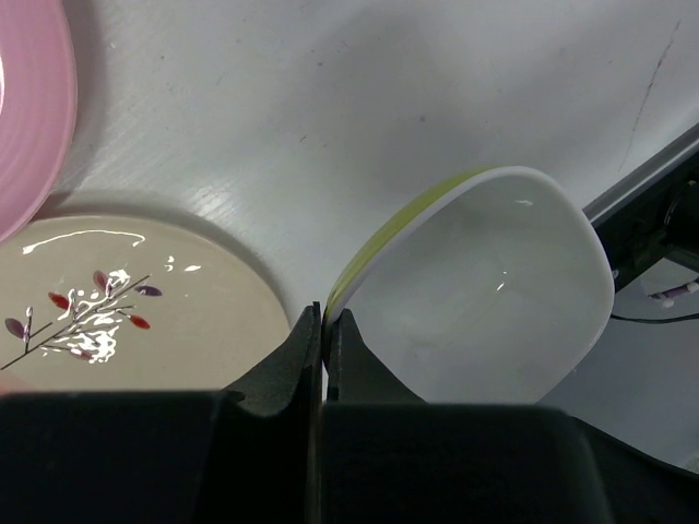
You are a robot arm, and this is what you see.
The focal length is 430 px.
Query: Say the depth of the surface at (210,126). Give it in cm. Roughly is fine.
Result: Close to 21 cm.
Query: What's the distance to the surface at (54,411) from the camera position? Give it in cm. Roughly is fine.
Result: Roughly 3 cm.
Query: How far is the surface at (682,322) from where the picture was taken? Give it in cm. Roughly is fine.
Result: 44 cm or so.
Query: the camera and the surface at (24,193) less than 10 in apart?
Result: Yes
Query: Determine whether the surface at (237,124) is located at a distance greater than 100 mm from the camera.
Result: Yes
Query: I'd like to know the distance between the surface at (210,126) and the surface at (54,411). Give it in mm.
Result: About 205 mm, straight-line.
